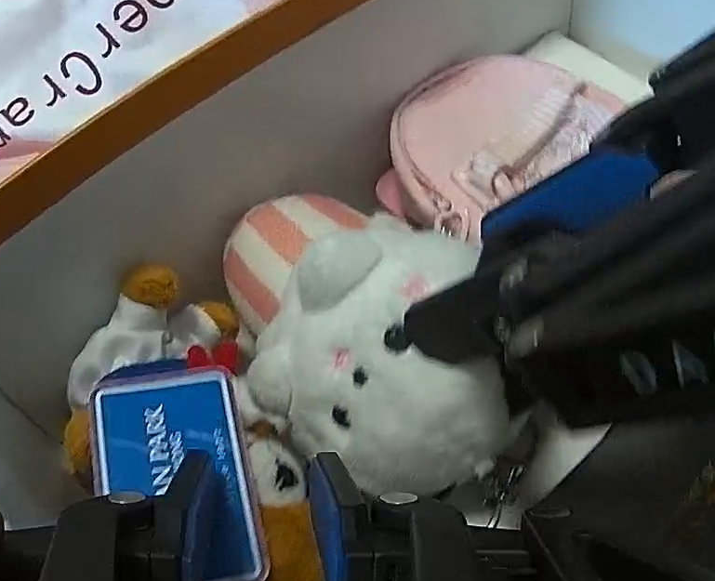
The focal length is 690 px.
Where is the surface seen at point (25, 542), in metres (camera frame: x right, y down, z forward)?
(-0.047, 0.036, 0.087)

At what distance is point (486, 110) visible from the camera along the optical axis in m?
0.223

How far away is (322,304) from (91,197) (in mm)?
64

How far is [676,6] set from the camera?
0.776ft

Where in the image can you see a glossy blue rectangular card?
(168, 474)

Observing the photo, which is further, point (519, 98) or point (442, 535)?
point (519, 98)

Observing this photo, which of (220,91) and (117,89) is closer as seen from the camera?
(220,91)

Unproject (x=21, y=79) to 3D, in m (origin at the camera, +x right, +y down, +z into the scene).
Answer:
(-0.142, -0.093, 0.266)

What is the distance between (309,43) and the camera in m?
0.185

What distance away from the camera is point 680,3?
0.767 ft

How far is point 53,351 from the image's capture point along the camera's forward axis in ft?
0.607

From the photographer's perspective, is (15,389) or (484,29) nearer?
(15,389)

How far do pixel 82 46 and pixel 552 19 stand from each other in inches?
7.77

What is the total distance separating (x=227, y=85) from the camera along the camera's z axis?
175 mm

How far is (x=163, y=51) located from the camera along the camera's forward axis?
0.272 metres

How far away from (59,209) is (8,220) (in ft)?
0.045

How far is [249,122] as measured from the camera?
18.9 cm

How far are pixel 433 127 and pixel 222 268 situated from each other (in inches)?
3.22
